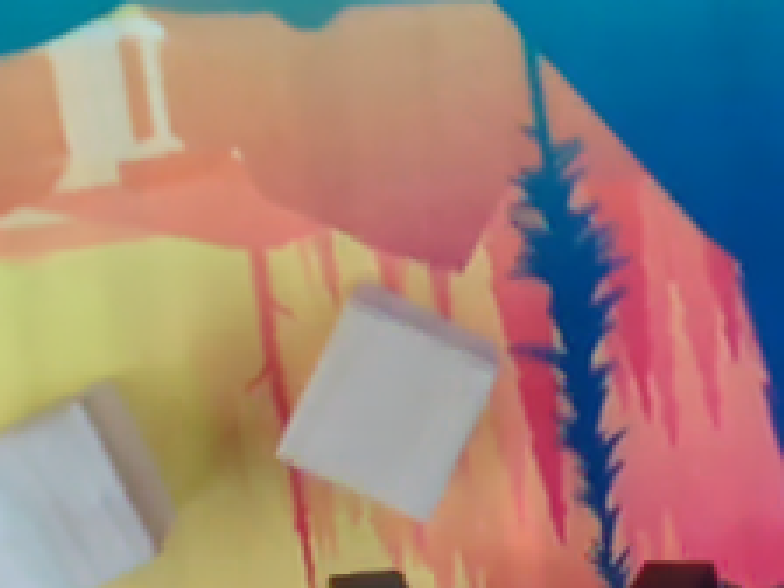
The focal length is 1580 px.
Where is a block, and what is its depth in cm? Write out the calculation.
Location: (54, 502)
Endpoints: (20, 428), (98, 585)
Size in the image = √((98 − 20)² + (585 − 428)²) = 175 px
True size ≈ 3.1 cm
Depth = focal length × true size / size in the image = 1580 × 3.1 / 175 = 28.0 cm
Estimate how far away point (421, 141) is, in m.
0.305
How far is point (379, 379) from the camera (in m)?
0.278
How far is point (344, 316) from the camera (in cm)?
27.8
